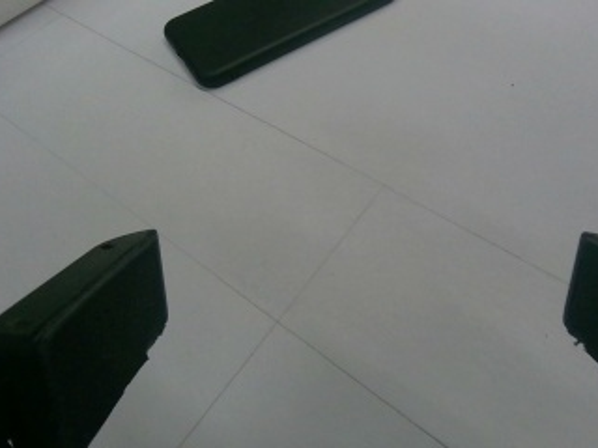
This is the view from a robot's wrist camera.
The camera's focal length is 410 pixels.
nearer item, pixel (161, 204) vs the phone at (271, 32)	pixel (161, 204)
